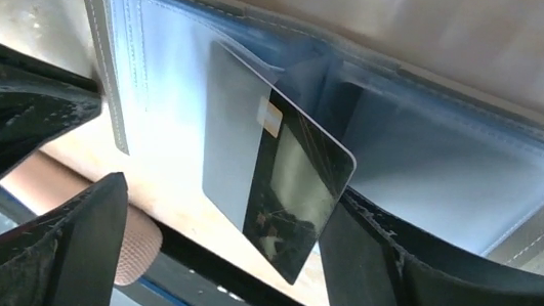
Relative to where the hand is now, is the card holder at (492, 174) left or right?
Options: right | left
right
